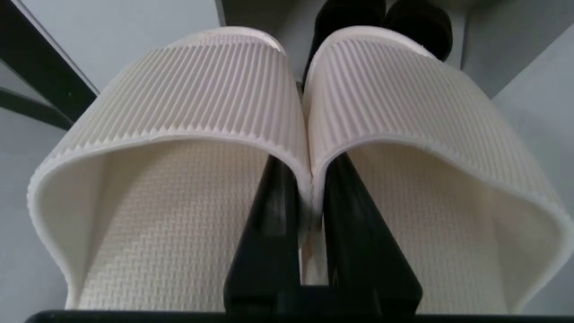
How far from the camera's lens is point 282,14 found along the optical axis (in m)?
0.510
